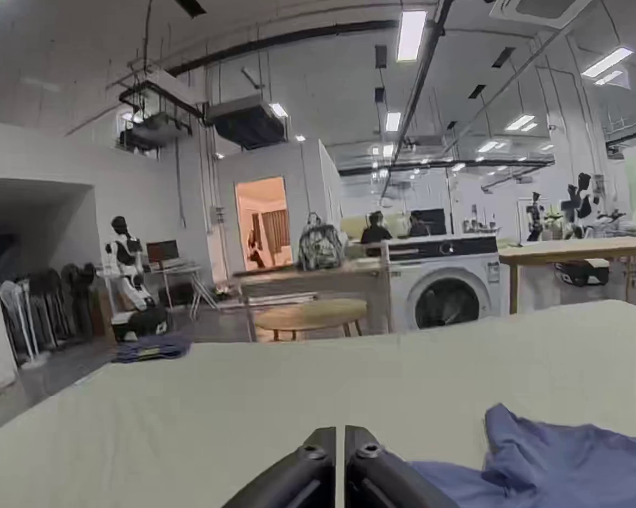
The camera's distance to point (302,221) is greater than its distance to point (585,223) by 3.30 metres.
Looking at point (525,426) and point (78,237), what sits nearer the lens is point (525,426).
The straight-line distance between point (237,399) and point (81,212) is 5.18 metres.
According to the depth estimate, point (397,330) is 1.49 metres from the camera.
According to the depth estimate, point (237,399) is 0.63 metres from the camera.
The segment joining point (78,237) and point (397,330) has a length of 5.16 metres.
